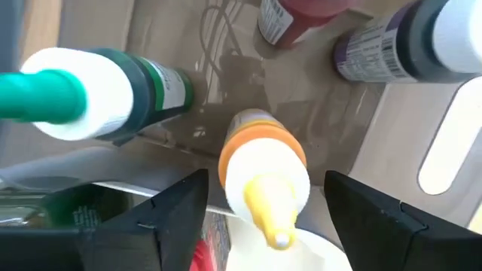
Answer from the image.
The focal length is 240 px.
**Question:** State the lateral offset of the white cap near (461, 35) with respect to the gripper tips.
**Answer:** Roughly 5.5 centimeters right.

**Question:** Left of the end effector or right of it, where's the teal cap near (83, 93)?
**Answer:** left

